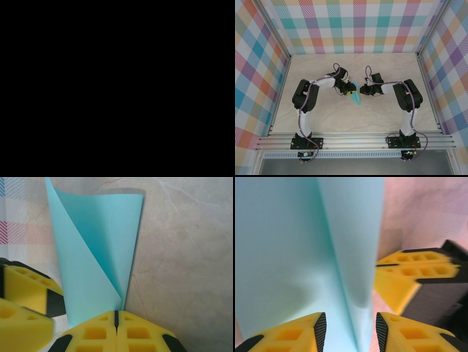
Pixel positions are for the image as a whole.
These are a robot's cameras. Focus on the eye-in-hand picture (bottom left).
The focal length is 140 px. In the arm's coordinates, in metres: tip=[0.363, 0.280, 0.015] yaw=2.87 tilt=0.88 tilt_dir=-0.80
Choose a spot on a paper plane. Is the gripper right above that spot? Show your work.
Paper plane: pixel (97, 249)
Spot straight below the gripper: (123, 316)
Offset right in the picture ≈ -0.018 m
Offset up in the picture ≈ 0.046 m
Picture right, in the arm's axes = (cos(yaw), sin(yaw)) = (cos(2.87), sin(2.87)) = (-0.963, 0.268)
Picture up, in the arm's axes = (-sin(yaw), cos(yaw)) = (-0.268, -0.963)
Move = offset right × picture right + offset up × picture up = -0.018 × (-0.963, 0.268) + 0.046 × (-0.268, -0.963) = (0.005, -0.049) m
Target = tip + move = (0.363, 0.280) + (0.005, -0.049) = (0.368, 0.231) m
Length of the move = √(0.005² + (-0.049)²) = 0.049 m
Lined up (within 0.02 m)? 0.049 ≥ 0.02, so no
